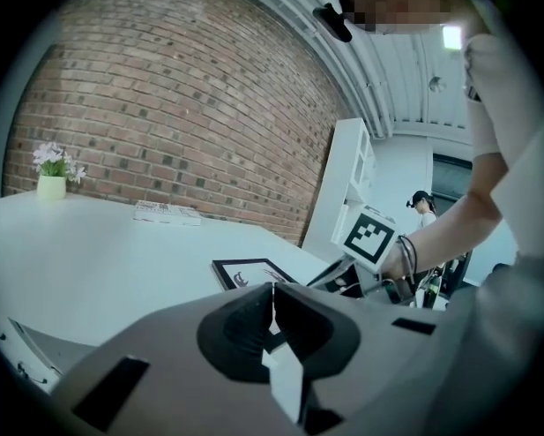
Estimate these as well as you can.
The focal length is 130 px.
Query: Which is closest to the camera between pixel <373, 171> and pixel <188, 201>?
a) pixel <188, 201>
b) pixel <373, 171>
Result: a
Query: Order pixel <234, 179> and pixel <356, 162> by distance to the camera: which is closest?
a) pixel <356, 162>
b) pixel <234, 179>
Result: b
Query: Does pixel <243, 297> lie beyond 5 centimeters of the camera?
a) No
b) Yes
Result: b
